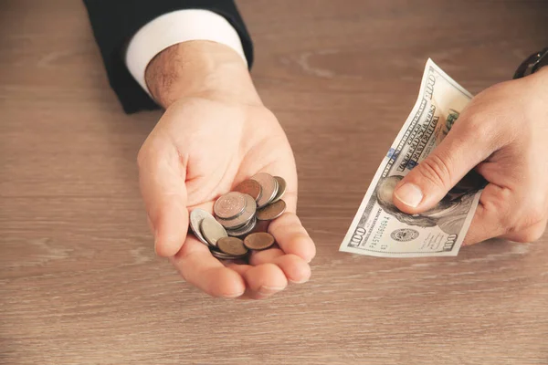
The longest side of the silver coin at pixel (241, 216) is approximately 21mm.
The hundred dollar bill has a depth from the camera of 467mm.
Comparing the silver coin at pixel (241, 216) and the white shirt cuff, the more distant object is the white shirt cuff.
